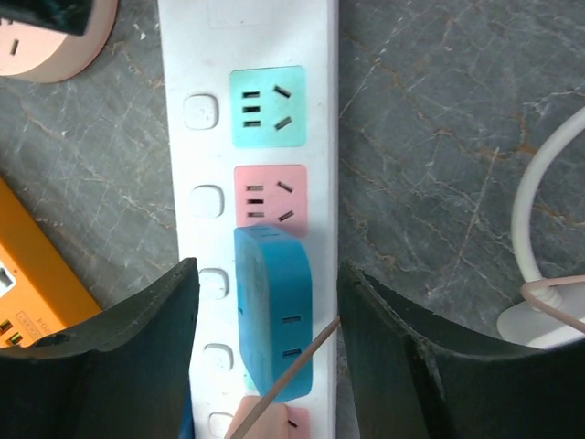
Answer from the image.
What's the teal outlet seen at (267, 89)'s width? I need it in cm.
Approximately 3.3cm.
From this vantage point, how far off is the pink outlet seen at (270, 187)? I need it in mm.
Close to 182mm.
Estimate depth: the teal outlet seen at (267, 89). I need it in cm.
It's roughly 17.3cm from the lens.
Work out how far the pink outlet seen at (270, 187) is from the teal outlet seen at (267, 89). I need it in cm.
Looks like 4.3cm.
